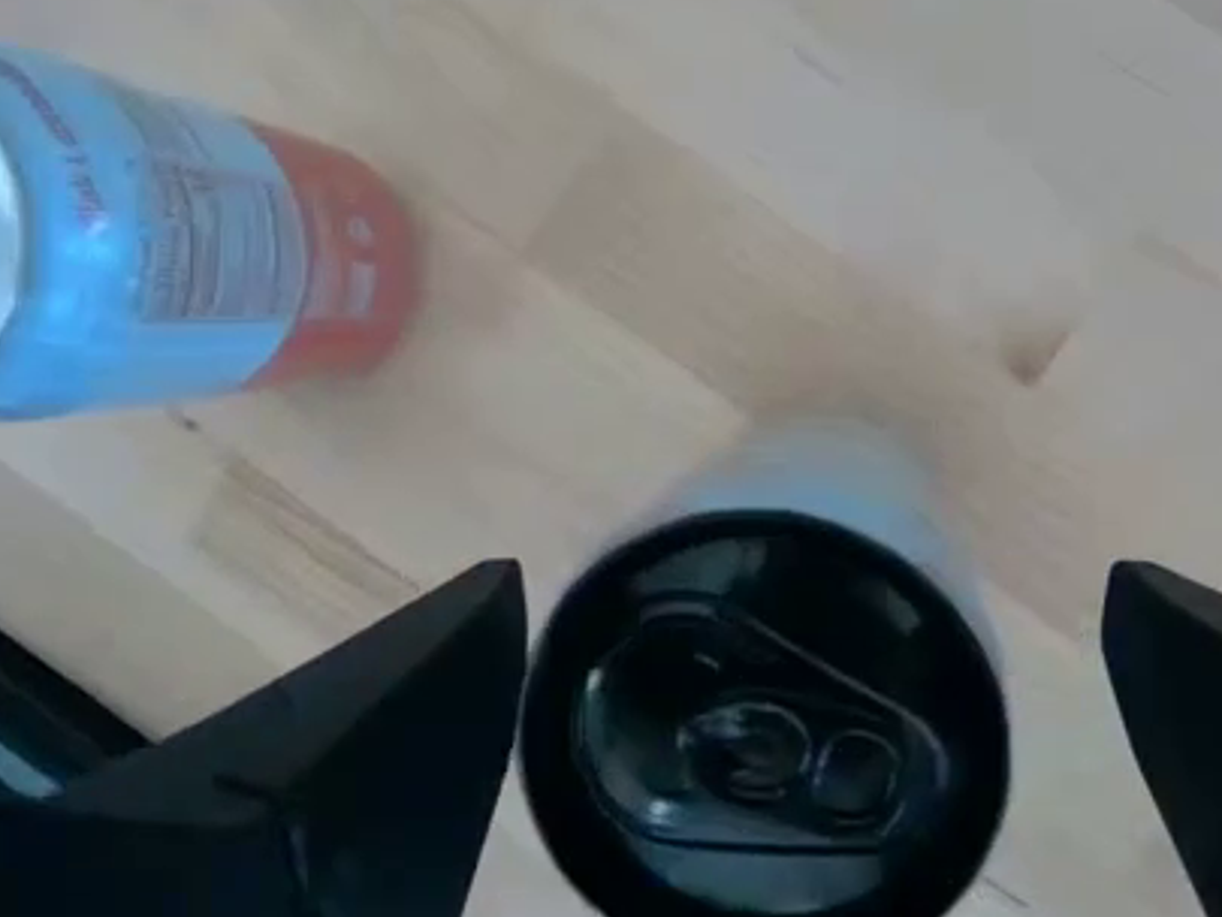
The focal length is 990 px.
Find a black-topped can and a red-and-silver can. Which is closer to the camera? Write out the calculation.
Black-topped can: pixel (764, 734), depth ≈ 10.7 cm
Red-and-silver can: pixel (64, 236), depth ≈ 15.5 cm
Depths: 10.7 < 15.5
Closer: black-topped can
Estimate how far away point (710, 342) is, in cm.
26.1
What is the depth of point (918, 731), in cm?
10.6
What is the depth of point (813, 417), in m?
0.26
